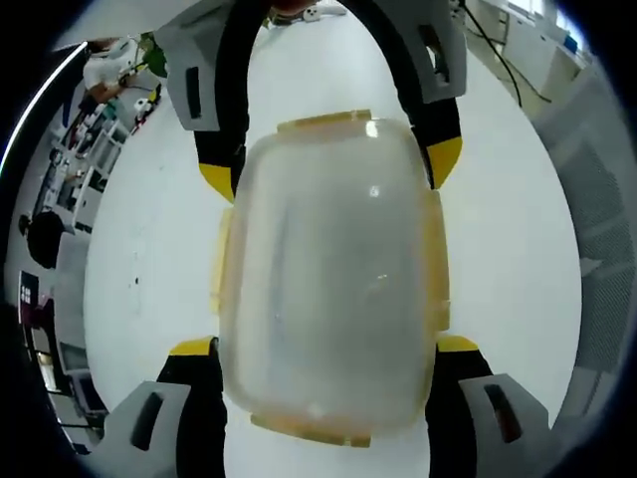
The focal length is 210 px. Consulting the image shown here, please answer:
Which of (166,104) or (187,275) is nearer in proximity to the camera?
(187,275)

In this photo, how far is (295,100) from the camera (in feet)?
0.781

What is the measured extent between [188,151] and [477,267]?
0.408m

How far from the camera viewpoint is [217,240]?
202mm

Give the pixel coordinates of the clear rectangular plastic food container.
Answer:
(328, 289)

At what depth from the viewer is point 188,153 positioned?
0.273 meters

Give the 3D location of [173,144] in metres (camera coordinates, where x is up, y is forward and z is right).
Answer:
(0.186, 0.306, -0.294)

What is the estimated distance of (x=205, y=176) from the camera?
0.360 feet

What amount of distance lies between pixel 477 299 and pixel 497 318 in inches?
1.08

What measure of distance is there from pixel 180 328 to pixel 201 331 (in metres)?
0.039

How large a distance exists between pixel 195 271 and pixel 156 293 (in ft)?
0.303

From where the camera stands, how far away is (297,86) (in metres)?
0.249

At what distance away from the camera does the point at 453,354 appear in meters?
0.069

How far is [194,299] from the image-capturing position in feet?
0.630

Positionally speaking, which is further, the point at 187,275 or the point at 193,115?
the point at 187,275

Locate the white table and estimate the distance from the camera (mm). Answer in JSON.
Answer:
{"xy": [150, 249], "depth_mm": 238}

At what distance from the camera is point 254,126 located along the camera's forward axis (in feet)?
0.791

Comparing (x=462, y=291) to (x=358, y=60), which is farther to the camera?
(x=358, y=60)

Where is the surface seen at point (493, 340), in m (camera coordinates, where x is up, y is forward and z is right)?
(-0.080, 0.114, 0.135)
